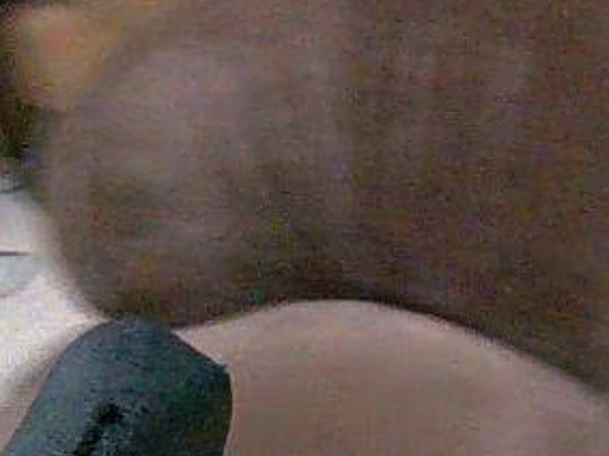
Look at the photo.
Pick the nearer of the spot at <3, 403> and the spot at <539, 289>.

the spot at <539, 289>

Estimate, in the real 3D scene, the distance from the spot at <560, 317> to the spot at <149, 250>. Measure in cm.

roughly 40.9 cm

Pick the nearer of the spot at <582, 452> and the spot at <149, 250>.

the spot at <582, 452>

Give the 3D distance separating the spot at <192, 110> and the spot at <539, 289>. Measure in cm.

roughly 37.7 cm

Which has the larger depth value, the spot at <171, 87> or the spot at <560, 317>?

the spot at <171, 87>

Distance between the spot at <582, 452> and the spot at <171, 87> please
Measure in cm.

roughly 51.6 cm

